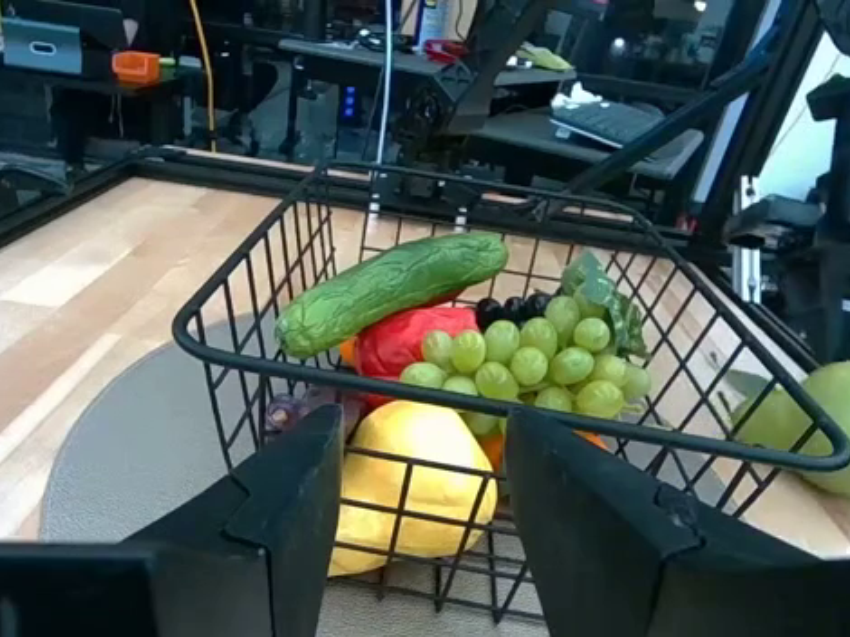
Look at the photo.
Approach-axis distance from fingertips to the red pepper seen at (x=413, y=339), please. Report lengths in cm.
About 22 centimetres.
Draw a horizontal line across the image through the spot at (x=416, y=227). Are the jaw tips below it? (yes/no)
Yes.
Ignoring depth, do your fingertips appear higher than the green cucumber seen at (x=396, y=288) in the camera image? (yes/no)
No.
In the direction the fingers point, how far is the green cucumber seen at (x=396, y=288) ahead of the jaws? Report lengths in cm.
About 22 centimetres.
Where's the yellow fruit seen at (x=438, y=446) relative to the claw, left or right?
Right.
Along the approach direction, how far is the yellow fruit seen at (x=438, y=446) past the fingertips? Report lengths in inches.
About 5 inches.
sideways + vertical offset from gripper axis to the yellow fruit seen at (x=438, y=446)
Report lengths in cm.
2 centimetres right / 8 centimetres down.
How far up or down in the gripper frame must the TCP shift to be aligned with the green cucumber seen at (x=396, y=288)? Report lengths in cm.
3 centimetres down.
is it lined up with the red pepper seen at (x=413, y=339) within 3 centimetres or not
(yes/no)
No.
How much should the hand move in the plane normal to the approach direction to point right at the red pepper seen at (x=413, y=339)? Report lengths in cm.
1 centimetre right / 6 centimetres down.
